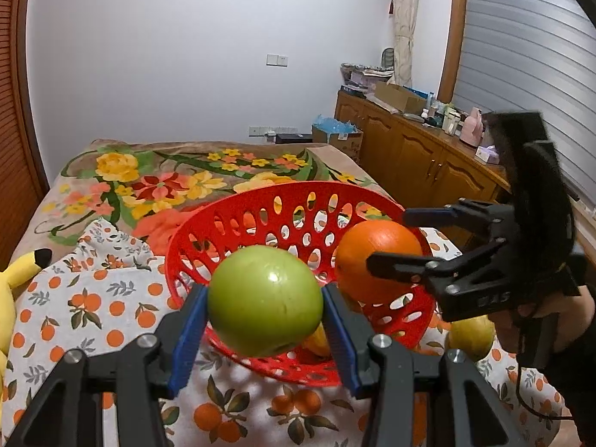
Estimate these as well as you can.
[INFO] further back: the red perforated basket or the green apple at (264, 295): The red perforated basket
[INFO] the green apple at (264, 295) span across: 46 millimeters
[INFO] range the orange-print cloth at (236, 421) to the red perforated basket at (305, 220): 238 millimeters
